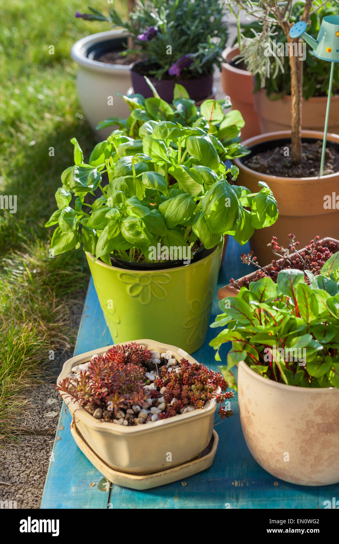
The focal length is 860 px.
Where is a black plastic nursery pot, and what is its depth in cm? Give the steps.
Pixel: (163, 263)
Endpoints: (112, 265), (213, 250)
Span in pixels = √((213 − 112)² + (265 − 250)²) = 102 px
Real span ≈ 12.2 cm
Depth = focal length × real span / span in pixels = 860 × 12.2 / 102 = 102.9 cm
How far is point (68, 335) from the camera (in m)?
1.190
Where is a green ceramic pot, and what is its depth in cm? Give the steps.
Pixel: (157, 301)
Endpoints: (99, 300), (212, 301)
Span in pixels = √((212 − 99)² + (301 − 300)²) = 113 px
Real span ≈ 13.7 cm
Depth = focal length × real span / span in pixels = 860 × 13.7 / 113 = 104.3 cm
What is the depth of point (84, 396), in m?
0.910
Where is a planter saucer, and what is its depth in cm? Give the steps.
Pixel: (151, 478)
Endpoints: (87, 458), (208, 468)
Span in pixels = √((208 − 87)² + (468 − 458)²) = 121 px
Real span ≈ 13.0 cm
Depth = focal length × real span / span in pixels = 860 × 13.0 / 121 = 92.4 cm
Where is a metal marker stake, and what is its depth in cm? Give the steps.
Pixel: (327, 118)
Endpoints: (320, 174), (332, 62)
Span in pixels = √((332 − 320)² + (174 − 62)²) = 113 px
Real span ≈ 15.2 cm
Depth = focal length × real span / span in pixels = 860 × 15.2 / 113 = 115.7 cm
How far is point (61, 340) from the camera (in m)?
1.171
